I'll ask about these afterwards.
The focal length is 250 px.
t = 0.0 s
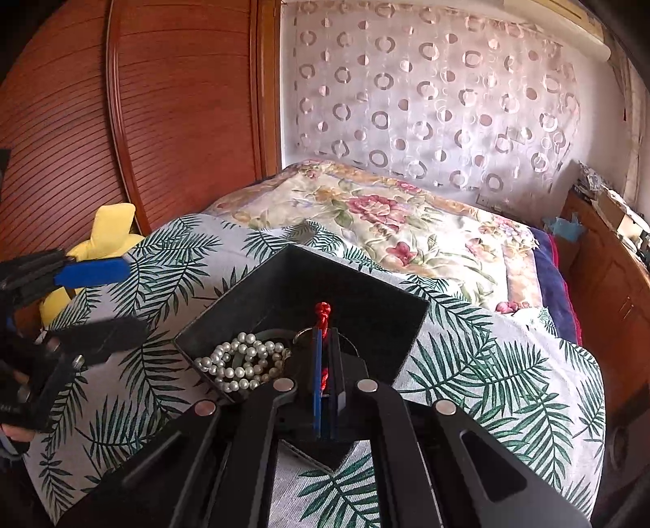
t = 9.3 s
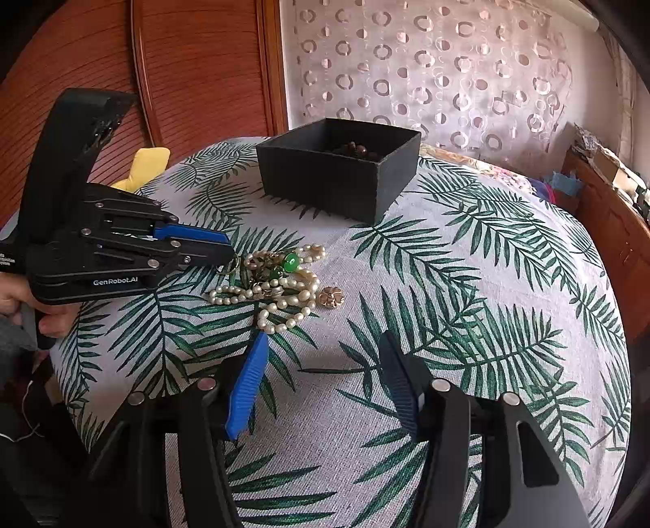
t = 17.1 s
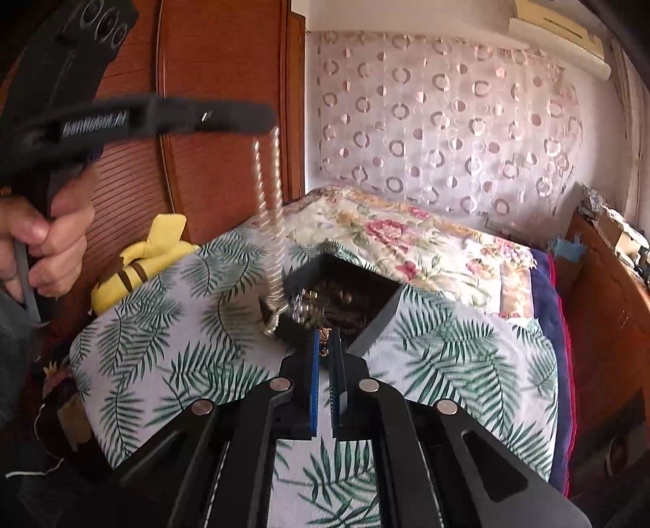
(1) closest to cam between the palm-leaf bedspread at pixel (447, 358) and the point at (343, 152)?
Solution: palm-leaf bedspread at pixel (447, 358)
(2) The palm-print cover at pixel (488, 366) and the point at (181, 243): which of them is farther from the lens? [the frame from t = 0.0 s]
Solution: point at (181, 243)
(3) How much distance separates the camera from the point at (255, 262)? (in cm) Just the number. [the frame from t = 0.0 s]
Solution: 28.8
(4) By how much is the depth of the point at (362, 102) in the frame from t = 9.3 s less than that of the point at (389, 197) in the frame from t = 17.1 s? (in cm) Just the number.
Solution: 38.1
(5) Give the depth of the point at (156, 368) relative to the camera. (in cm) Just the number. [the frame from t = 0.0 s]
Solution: 17.8
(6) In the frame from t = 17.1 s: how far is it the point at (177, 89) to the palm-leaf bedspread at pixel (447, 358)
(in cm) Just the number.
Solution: 112.5
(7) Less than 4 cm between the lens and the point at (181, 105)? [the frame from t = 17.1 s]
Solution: No
